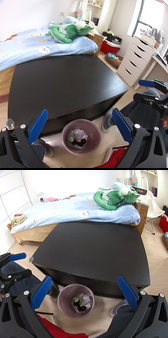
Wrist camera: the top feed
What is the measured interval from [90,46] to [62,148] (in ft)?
2.572

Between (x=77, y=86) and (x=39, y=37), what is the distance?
846 millimetres

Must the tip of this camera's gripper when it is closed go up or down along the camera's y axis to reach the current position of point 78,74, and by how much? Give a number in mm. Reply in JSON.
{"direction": "up", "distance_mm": 88}

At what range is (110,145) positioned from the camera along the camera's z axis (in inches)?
19.01

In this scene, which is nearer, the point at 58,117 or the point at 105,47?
the point at 58,117

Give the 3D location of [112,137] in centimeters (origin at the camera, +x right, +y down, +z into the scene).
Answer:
(24.8, 44.8, 53.7)

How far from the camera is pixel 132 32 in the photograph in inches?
51.29

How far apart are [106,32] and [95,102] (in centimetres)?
179.4

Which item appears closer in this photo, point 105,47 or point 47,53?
point 47,53

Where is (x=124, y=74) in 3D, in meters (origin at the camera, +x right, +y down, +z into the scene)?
(0.622, -0.151, 1.109)

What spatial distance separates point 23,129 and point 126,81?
4.184 feet

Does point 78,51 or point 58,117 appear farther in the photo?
point 78,51

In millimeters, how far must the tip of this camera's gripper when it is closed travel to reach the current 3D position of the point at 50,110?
161

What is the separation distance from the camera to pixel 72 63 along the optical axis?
18.03 inches

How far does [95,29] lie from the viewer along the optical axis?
4.197ft

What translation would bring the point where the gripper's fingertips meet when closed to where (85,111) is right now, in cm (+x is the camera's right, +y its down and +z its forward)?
(1.6, 9.0, 23.5)

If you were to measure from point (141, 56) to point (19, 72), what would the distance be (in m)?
1.209

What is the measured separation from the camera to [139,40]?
0.714 metres

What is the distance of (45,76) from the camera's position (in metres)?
0.341

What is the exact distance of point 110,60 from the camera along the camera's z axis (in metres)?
1.354

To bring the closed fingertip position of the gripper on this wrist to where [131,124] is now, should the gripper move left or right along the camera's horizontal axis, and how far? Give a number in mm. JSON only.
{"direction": "right", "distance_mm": 60}

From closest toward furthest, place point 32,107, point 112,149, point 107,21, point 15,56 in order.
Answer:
point 32,107, point 15,56, point 112,149, point 107,21

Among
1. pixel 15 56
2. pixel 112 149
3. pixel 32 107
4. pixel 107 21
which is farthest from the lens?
pixel 107 21

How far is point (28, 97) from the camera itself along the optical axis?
0.249 metres

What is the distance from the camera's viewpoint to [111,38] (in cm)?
143.7

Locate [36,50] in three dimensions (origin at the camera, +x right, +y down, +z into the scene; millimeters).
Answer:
(-316, -230, 428)

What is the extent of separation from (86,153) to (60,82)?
37.4 cm
